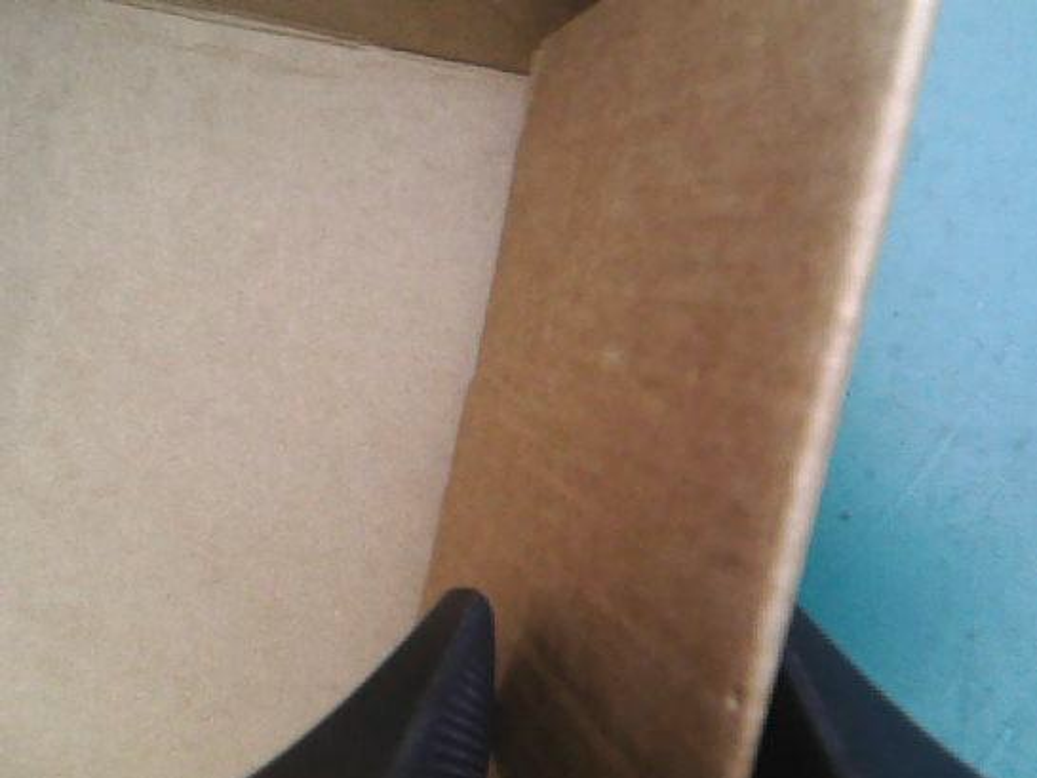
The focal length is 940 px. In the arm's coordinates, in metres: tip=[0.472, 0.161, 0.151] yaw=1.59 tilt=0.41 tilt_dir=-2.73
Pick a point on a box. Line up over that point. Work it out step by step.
Box: pixel (280, 428)
Spot straight below the gripper: (617, 659)
Error right in the image: about -0.081 m
Error up in the image: about 0.029 m
Image right, in the arm's axes = (cos(yaw), sin(yaw)) = (cos(1.59), sin(1.59)) = (-0.019, 1.000)
Image up, in the arm's axes = (-sin(yaw), cos(yaw)) = (-1.000, -0.019)
Move = error right * image right + error up * image up = -0.081 * (-0.019, 1.000) + 0.029 * (-1.000, -0.019) = (-0.027, -0.082) m
New position = tip + move = (0.472, 0.161) + (-0.027, -0.082) = (0.445, 0.079) m
Distance to move = sqrt((-0.027)^2 + (-0.082)^2) = 0.086 m
Lined up before moving (within 0.02 m)? 0.086 >= 0.02, so no
